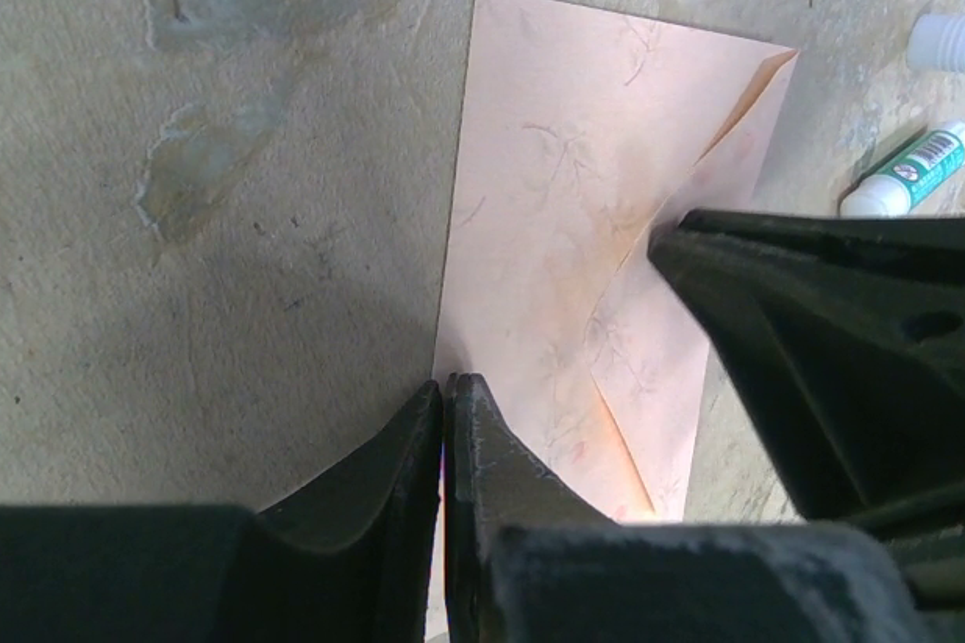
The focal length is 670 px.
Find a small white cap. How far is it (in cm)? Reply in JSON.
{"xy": [951, 35], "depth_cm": 23.6}
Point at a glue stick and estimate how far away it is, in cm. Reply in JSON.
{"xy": [920, 167], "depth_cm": 25.3}
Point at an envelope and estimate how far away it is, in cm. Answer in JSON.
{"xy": [620, 105], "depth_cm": 15.9}
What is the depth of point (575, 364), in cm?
18.0
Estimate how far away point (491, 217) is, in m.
0.14
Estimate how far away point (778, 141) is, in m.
0.21
